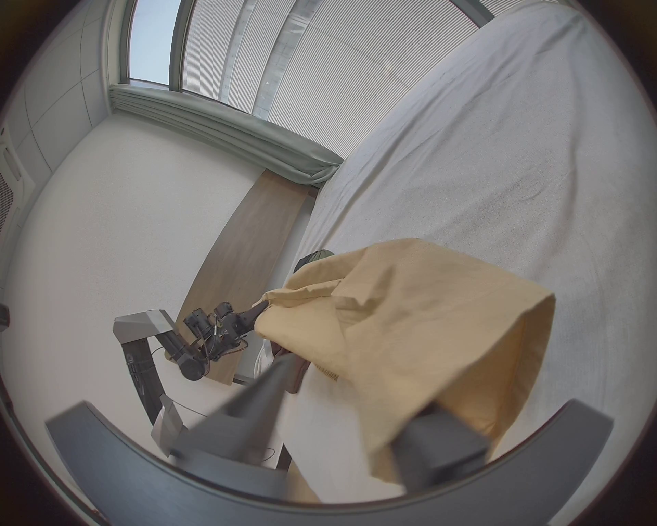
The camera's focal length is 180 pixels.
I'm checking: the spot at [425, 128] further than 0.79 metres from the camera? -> No
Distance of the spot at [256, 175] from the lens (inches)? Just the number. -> 48.8
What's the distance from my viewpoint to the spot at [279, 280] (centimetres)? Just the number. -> 107.7
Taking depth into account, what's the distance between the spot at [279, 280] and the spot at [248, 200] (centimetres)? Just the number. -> 58.6
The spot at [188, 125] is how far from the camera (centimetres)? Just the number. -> 92.4
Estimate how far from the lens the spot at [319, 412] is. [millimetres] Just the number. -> 279
